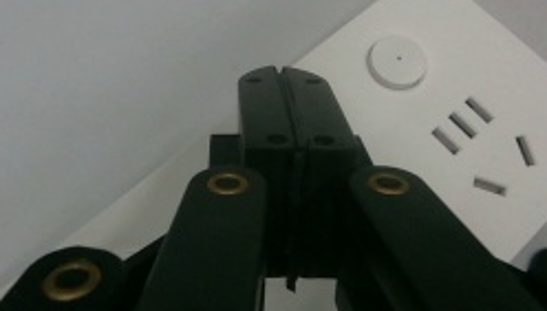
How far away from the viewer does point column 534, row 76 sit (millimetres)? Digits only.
128

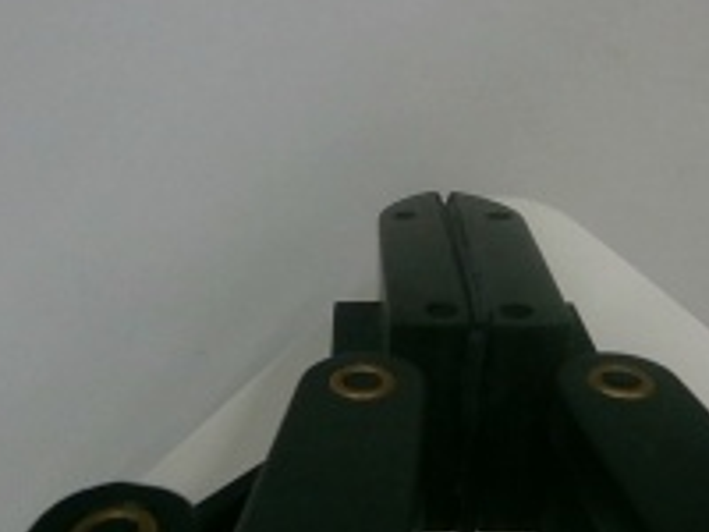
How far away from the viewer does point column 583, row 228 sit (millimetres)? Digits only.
150

